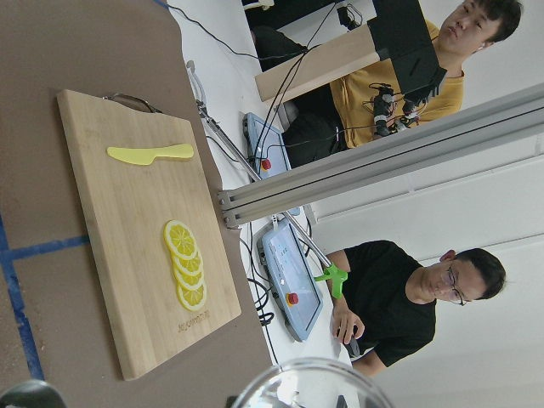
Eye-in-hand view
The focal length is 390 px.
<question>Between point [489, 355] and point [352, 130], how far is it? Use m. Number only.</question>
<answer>1.67</answer>
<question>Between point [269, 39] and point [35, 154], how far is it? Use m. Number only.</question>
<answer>1.23</answer>
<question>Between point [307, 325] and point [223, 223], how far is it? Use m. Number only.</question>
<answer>0.51</answer>
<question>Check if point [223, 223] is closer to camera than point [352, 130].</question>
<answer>Yes</answer>
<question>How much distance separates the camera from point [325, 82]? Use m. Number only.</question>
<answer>1.31</answer>
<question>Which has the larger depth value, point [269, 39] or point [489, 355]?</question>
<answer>point [489, 355]</answer>
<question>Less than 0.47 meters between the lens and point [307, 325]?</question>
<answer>No</answer>
